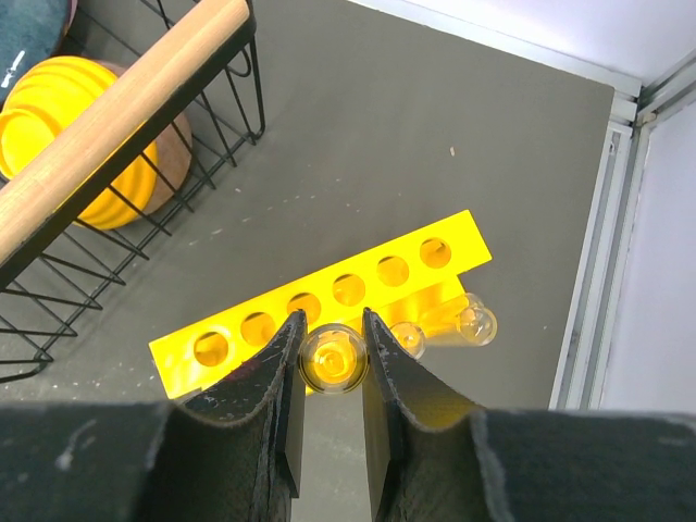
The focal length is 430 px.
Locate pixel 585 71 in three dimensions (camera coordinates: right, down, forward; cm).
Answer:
(24.8, -20.2, 43.9)

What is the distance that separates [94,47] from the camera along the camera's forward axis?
0.387 meters

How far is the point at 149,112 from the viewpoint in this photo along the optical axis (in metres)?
0.192

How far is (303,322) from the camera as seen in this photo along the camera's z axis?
0.132 m

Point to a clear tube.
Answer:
(333,359)

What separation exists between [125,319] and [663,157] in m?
0.542

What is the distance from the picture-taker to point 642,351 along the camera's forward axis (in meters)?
0.378

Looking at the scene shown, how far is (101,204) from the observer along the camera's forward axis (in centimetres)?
30.8

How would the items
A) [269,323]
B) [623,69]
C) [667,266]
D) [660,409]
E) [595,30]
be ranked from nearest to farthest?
[269,323]
[660,409]
[667,266]
[595,30]
[623,69]

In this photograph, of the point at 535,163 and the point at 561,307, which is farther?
the point at 535,163

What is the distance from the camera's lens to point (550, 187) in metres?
0.406

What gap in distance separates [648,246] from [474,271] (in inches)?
7.21

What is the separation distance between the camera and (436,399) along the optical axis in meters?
0.077

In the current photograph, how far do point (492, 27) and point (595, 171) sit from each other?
182 millimetres

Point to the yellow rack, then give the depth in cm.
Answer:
(371, 281), 28.4 cm

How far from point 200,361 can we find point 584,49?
1.553 feet

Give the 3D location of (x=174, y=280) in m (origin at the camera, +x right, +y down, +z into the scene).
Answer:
(-0.149, 0.013, 0.365)

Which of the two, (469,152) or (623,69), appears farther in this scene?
(623,69)

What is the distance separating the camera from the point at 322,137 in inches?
15.71
